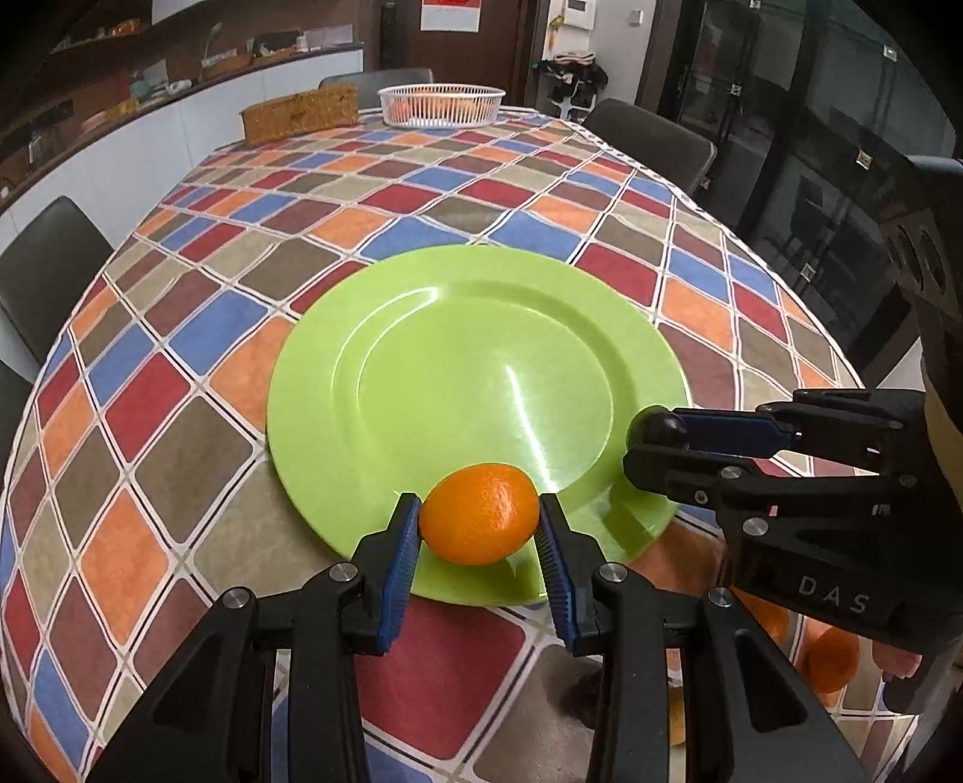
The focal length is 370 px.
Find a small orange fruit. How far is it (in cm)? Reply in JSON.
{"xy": [479, 515], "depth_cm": 10.1}
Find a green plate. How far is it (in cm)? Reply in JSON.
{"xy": [439, 360], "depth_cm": 19.6}
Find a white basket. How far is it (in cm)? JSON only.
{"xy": [409, 104], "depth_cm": 51.7}
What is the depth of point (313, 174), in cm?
38.2
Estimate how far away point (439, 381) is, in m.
0.19
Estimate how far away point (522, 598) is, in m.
0.12
